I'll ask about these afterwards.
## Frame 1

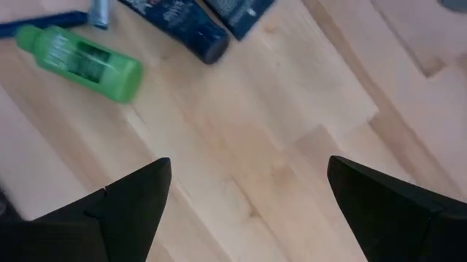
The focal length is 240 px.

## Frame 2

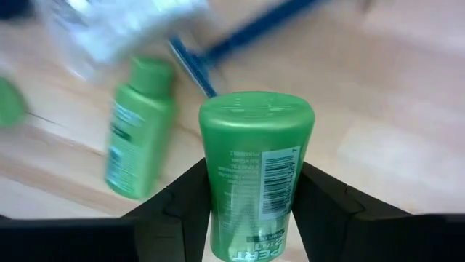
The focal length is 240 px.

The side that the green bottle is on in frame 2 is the left.
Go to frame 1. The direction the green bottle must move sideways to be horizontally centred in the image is right.
